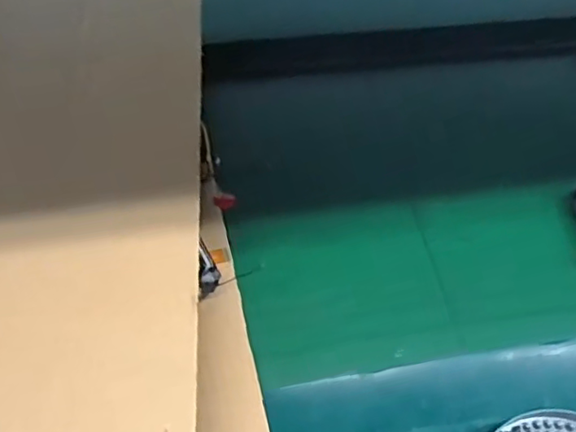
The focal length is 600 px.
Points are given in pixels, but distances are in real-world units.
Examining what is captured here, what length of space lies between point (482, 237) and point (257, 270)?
171 millimetres

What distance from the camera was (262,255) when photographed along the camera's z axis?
430 mm

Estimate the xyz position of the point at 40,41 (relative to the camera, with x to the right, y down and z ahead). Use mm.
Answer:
(-209, -142, 536)

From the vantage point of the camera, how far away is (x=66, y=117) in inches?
21.39

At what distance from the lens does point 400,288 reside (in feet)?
1.39

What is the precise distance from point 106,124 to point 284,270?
24.2 cm

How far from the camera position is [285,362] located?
374mm

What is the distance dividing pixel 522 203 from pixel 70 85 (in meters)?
0.39

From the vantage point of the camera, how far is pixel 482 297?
16.41 inches

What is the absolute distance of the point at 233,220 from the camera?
1.479 ft

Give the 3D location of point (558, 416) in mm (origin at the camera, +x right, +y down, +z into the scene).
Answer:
(165, 123, 348)

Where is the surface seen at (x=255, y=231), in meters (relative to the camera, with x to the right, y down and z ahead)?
(-0.024, 0.015, 0.445)

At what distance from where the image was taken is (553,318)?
1.319 ft

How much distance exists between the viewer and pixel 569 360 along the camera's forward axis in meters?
0.38

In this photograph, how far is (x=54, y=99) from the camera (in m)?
0.54
